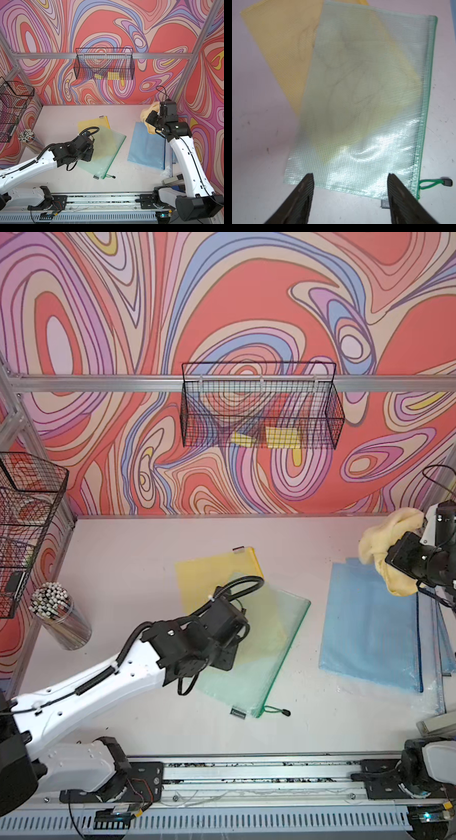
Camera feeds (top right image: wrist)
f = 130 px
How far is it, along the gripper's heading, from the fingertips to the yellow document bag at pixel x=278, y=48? 22.2cm
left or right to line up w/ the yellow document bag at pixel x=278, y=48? left
